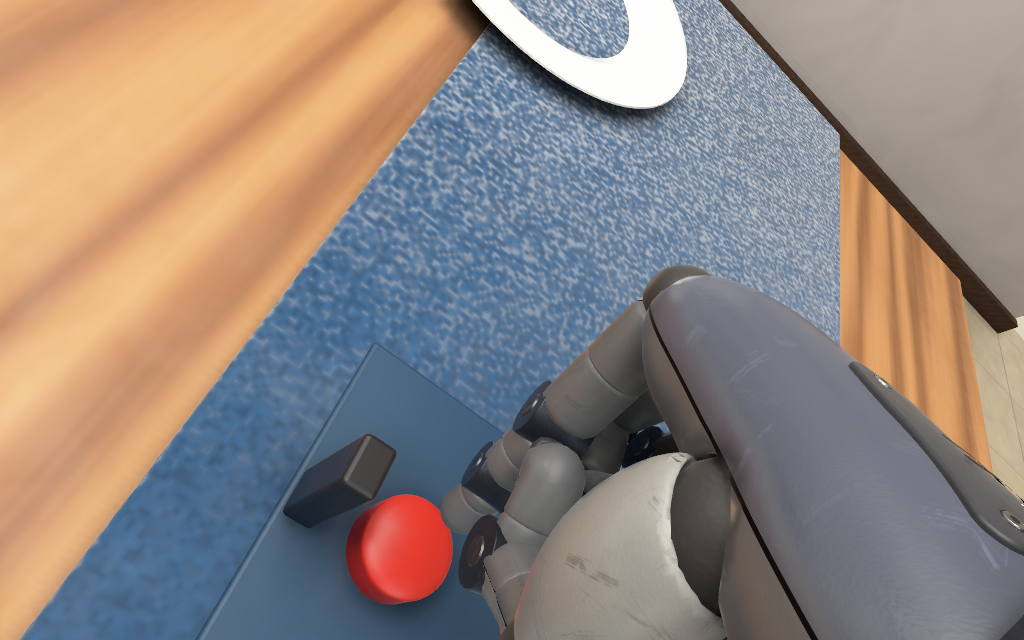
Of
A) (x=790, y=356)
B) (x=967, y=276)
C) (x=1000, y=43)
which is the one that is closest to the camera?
(x=790, y=356)

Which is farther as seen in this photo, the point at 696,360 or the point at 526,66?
the point at 526,66

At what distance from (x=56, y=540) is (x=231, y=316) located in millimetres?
91

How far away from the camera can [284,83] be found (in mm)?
309

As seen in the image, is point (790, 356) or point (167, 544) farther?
point (167, 544)

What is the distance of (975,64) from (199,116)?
3094 millimetres

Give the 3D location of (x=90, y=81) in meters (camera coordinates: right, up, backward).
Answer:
(-0.160, 0.091, -0.254)

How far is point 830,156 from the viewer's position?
2.234ft

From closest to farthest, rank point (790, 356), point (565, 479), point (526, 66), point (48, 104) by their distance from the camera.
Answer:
point (790, 356) < point (565, 479) < point (48, 104) < point (526, 66)

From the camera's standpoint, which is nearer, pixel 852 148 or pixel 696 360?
pixel 696 360

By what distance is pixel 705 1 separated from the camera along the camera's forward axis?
0.64 m

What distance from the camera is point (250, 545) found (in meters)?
0.22

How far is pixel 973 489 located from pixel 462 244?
0.27m

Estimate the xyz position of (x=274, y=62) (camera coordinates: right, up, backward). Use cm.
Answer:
(-11.0, 11.9, -31.1)

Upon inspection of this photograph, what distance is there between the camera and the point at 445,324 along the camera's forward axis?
0.992ft

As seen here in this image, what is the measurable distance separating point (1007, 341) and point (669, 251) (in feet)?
12.18

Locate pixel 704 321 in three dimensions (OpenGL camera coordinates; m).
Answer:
(0.034, 0.000, -0.117)

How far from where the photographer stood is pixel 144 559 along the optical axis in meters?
0.20

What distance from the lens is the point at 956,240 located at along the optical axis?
10.159 ft

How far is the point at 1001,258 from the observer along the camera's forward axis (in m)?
3.09

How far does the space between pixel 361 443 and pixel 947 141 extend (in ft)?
10.77

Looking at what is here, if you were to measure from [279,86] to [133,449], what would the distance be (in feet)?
0.57

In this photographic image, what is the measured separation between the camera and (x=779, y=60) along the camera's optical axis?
2.67 metres
